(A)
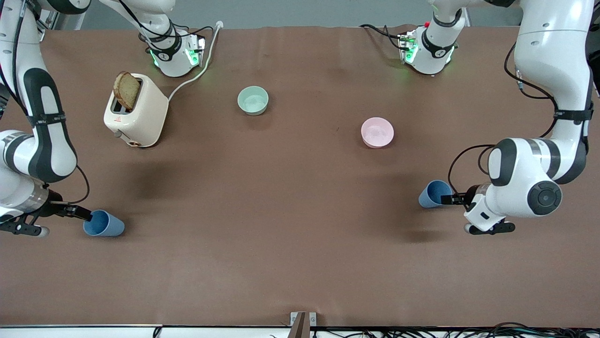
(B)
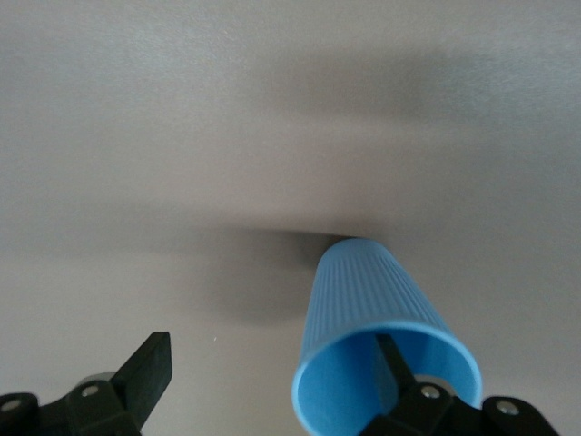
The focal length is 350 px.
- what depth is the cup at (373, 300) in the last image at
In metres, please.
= 0.152
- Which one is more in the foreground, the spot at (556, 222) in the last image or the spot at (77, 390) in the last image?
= spot at (77, 390) in the last image
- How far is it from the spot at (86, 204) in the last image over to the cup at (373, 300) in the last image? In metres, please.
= 0.195
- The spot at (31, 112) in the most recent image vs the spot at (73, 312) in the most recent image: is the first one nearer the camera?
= yes
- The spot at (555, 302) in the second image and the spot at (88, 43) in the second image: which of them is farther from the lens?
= spot at (555, 302) in the second image
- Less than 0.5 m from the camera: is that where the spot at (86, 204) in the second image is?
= yes
